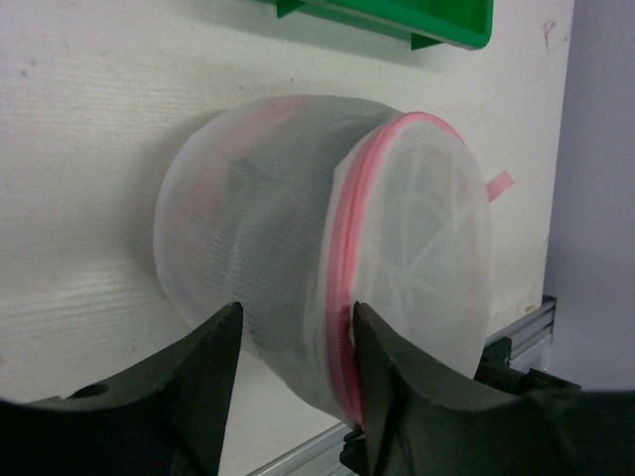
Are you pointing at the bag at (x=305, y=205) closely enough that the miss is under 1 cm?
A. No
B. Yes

A

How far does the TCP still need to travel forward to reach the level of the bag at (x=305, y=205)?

30 mm

